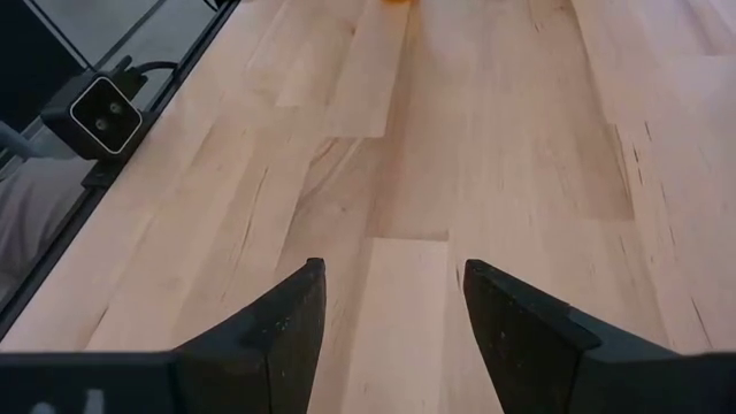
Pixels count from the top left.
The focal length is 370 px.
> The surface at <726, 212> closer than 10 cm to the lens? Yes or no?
No
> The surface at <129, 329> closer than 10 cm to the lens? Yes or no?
No
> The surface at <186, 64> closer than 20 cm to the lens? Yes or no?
No
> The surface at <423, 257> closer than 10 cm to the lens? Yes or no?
No
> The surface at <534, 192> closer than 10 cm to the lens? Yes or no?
No
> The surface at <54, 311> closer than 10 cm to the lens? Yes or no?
No
